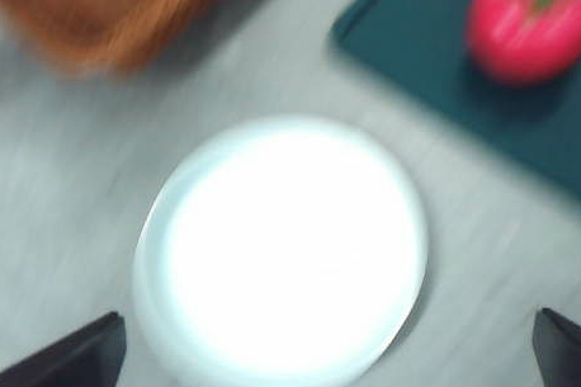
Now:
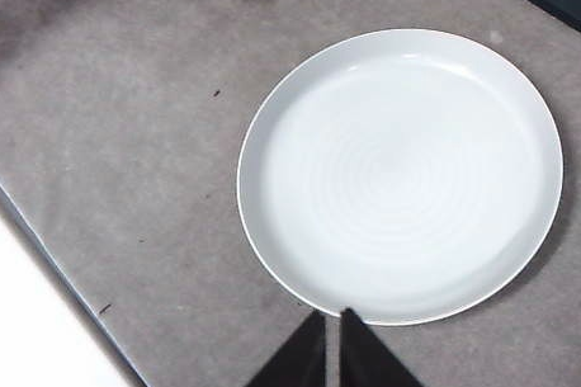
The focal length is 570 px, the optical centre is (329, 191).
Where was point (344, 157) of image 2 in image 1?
[238, 239]
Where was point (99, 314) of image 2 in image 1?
out of view
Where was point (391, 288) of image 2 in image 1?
[286, 359]
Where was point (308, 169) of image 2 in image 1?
[206, 252]
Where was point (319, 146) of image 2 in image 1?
[214, 229]
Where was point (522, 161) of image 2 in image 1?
[391, 234]
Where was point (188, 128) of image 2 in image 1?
[88, 218]
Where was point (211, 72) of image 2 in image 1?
[107, 161]
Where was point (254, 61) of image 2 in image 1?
[149, 149]
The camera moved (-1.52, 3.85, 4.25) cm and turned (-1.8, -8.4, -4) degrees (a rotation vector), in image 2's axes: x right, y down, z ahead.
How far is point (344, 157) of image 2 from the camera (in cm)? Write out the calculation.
Match in image 1: (238, 239)
Lens distortion: small
Without the rotation = (238, 239) rotated by (1.8, 8.4, 4) degrees = (320, 217)
Shift in y = 217 - 157 = 60 px
Pixels from centre = 217 - 191 = 26 px
Depth = (focal length * move down - pixels from centre * move ahead) / shift = (570 * 3.85 - 26 * 4.25) / 60 = (2194.5 - 110.5) / 60 = 2084 / 60 = 34.7 cm
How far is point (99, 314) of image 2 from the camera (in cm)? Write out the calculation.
Match in image 1: out of view, so can't triangulate
Estimated depth: about 35.1 cm
